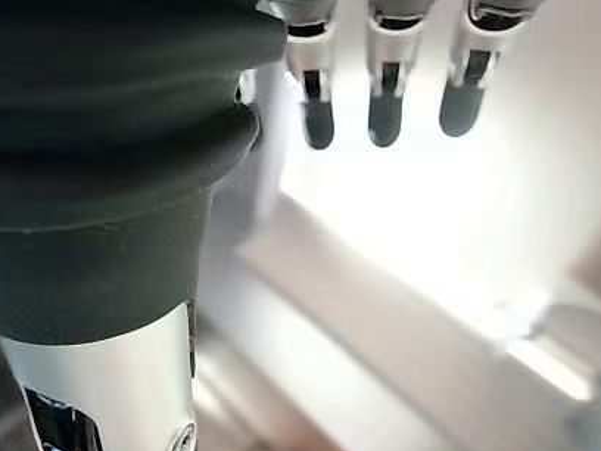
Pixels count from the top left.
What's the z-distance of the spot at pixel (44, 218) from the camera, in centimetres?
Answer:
6.1
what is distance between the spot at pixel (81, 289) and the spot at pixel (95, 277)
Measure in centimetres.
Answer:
0.3
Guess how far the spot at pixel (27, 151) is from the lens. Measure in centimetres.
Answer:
6.2
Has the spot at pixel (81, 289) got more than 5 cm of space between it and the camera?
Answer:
yes
